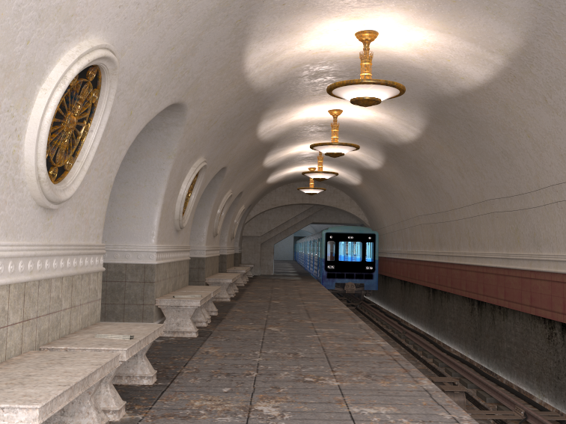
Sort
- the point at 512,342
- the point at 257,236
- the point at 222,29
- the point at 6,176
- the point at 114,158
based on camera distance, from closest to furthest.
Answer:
the point at 6,176
the point at 114,158
the point at 222,29
the point at 512,342
the point at 257,236

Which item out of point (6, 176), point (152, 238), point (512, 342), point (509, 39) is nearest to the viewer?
point (6, 176)

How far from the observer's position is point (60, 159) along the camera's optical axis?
469cm

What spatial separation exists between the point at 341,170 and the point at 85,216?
675 inches

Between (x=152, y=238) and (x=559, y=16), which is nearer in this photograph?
(x=559, y=16)

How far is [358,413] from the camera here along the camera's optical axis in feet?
16.6

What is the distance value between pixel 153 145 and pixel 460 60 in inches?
164

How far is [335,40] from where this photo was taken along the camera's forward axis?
8.69 metres

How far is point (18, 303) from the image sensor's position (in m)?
4.28

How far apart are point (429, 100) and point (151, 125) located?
4833 mm

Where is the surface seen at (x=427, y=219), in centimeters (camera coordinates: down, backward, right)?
(19, -1700, 372)

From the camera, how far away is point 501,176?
10.8 metres

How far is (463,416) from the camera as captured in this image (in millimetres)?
4999

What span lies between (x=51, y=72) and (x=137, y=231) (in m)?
5.02

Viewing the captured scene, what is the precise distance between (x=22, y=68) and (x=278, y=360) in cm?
456

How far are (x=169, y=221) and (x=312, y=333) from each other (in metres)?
2.66

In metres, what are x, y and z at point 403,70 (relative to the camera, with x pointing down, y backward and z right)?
(-2.13, -9.89, 1.82)

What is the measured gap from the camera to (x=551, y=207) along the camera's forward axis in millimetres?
9344

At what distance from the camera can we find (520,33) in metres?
7.12

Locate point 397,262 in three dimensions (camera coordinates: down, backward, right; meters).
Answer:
(1.66, -22.00, 3.81)

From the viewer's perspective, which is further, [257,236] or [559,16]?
[257,236]

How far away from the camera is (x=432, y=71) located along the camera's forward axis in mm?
9494

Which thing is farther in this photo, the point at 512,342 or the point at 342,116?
the point at 342,116
